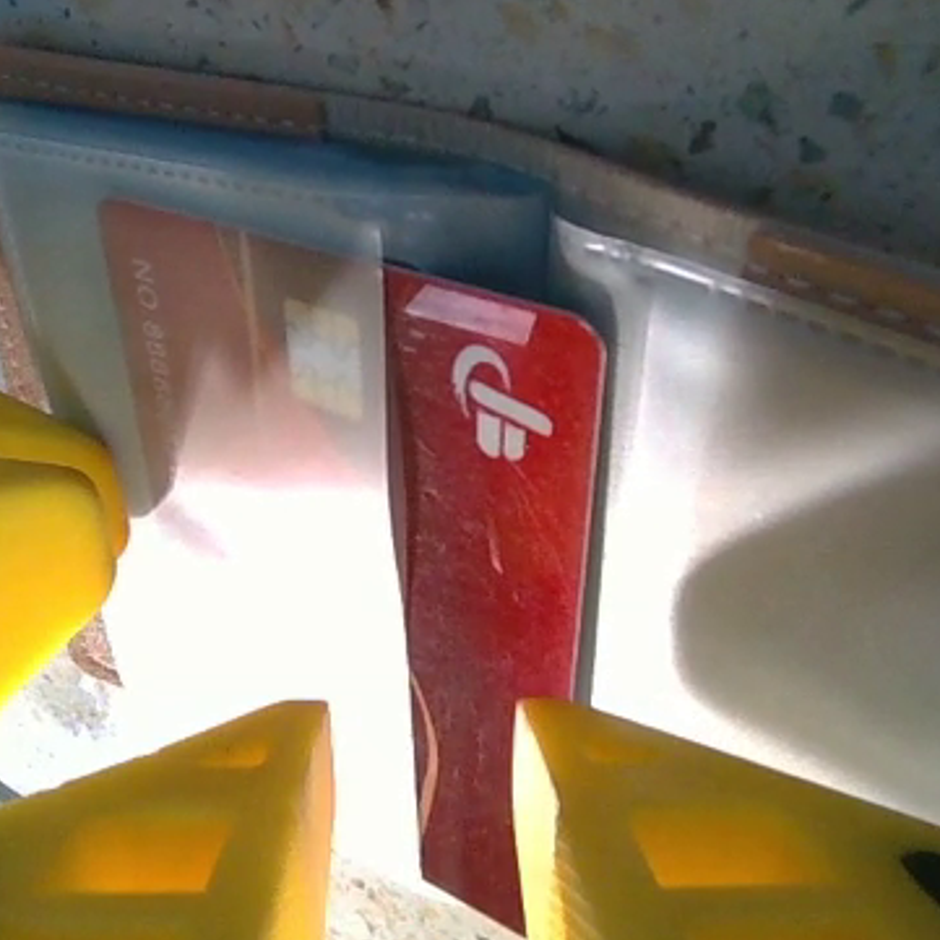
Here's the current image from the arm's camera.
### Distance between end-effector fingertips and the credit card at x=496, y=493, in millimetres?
That's about 25 millimetres.

